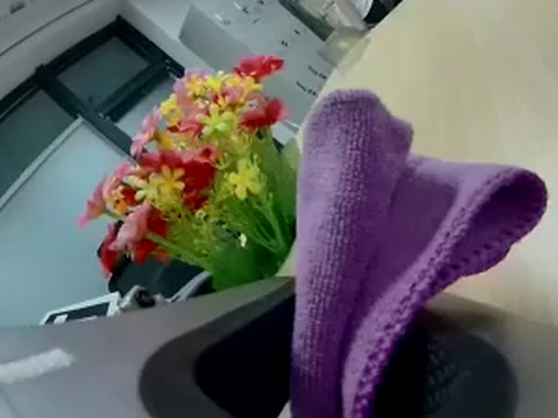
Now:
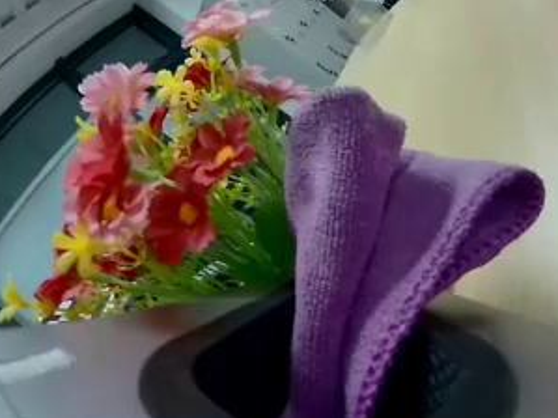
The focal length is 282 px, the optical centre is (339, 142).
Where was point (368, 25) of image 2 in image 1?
[346, 49]
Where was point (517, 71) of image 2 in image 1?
[466, 96]
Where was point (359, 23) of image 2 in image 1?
[337, 47]
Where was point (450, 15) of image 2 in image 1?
[419, 45]
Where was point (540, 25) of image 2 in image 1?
[487, 57]
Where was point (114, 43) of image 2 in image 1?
[95, 53]
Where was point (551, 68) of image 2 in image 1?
[491, 93]
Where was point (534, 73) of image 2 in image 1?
[478, 98]
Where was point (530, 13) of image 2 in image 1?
[481, 47]
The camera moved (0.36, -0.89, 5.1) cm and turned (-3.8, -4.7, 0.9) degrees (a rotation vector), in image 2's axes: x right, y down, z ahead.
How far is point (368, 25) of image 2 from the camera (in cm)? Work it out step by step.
Match in image 1: (346, 49)
Lens distortion: too large to triangulate
Depth by eye ≈ 75.8 cm
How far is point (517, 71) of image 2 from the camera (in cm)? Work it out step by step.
Match in image 1: (466, 96)
Lens distortion: too large to triangulate
Depth by eye ≈ 21.4 cm
